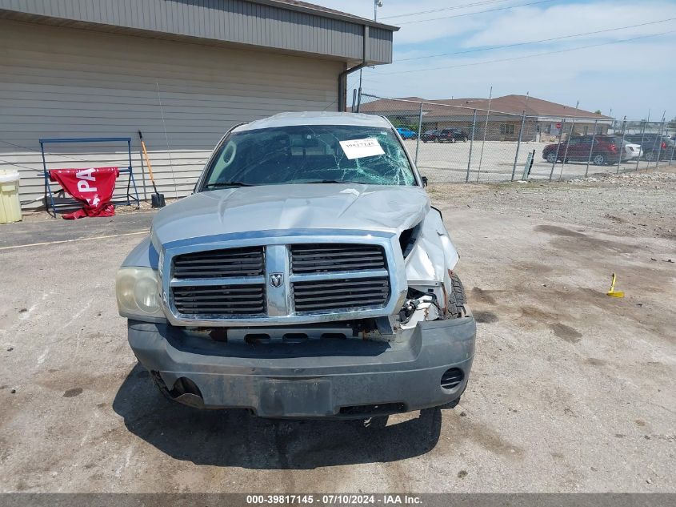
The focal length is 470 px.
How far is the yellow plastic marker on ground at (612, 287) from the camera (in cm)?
535.2
